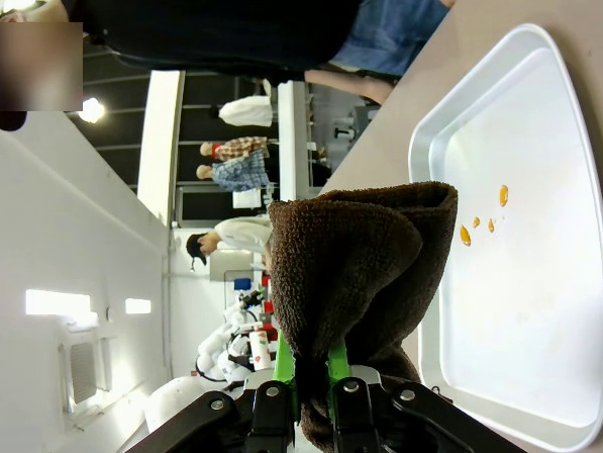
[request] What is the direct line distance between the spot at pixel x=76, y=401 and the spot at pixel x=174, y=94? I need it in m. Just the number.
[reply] 6.026
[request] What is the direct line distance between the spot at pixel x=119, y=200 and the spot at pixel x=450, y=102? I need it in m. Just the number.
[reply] 4.362
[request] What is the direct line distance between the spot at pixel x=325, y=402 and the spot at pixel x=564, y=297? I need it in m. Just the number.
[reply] 0.251
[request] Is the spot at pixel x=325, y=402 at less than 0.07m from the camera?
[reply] no
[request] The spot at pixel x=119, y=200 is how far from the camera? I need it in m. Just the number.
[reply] 4.061
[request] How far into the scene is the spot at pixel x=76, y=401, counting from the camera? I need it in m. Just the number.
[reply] 2.391
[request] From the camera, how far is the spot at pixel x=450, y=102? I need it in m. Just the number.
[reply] 0.393
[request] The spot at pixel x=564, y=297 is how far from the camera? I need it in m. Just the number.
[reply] 0.249
